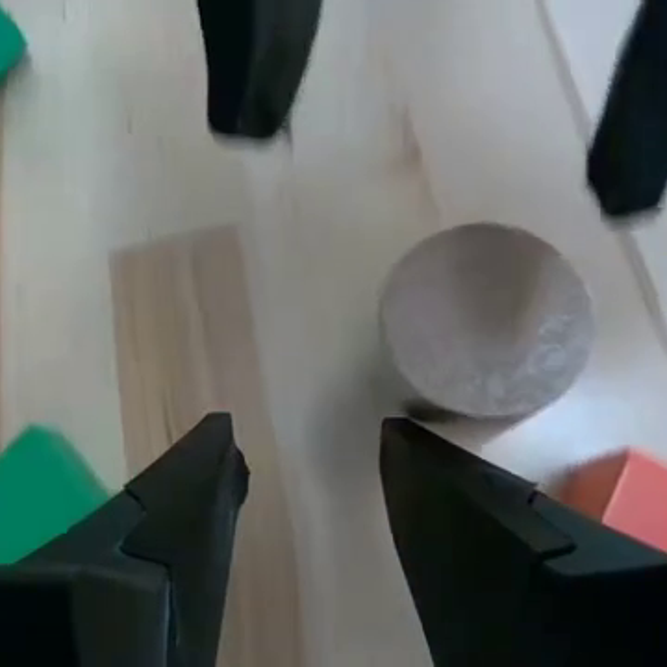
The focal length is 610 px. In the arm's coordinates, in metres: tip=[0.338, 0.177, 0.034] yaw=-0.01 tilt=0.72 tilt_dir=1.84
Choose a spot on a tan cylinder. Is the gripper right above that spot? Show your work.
Tan cylinder: pixel (484, 347)
Spot straight below the gripper: (334, 465)
Gap right in the image ≈ 0.028 m
Gap up in the image ≈ 0.008 m
Image right, in the arm's axes = (cos(yaw), sin(yaw)) = (cos(-0.01), sin(-0.01)) = (1.000, -0.010)
Image up, in the arm's axes = (-sin(yaw), cos(yaw)) = (0.010, 1.000)
Move = gap right * image right + gap up * image up = 0.028 * (1.000, -0.010) + 0.008 * (0.010, 1.000) = (0.028, 0.008) m
Target = tip + move = (0.338, 0.177) + (0.028, 0.008) = (0.366, 0.185) m
Length of the move = sqrt(0.028^2 + 0.008^2) = 0.029 m
Lined up (within 0.02 m)? 0.029 >= 0.02, so no
